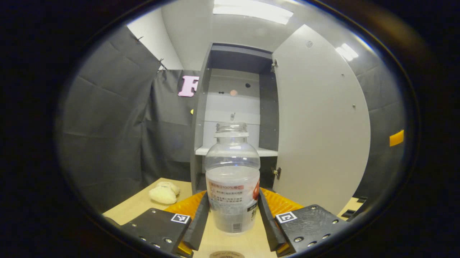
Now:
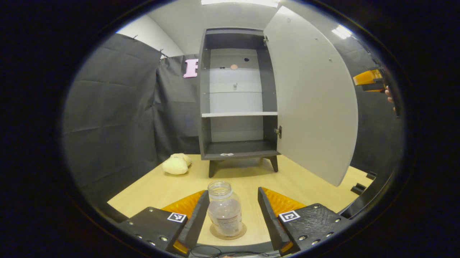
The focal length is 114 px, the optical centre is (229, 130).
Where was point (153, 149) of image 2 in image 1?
[139, 169]
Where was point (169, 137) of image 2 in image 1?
[156, 158]
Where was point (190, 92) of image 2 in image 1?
[183, 114]
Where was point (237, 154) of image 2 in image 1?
hidden
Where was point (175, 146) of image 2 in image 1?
[162, 168]
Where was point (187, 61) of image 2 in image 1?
[185, 77]
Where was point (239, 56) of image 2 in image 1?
[241, 80]
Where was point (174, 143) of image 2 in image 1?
[161, 165]
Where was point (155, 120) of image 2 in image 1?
[143, 138]
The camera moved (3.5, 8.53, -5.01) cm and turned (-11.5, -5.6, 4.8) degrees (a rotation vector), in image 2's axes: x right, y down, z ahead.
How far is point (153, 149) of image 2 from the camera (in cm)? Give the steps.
Match in image 1: (139, 169)
Lens distortion: too large to triangulate
Depth ≈ 94.9 cm
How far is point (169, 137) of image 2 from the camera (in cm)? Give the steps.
Match in image 1: (156, 158)
Lens distortion: too large to triangulate
Depth ≈ 106.3 cm
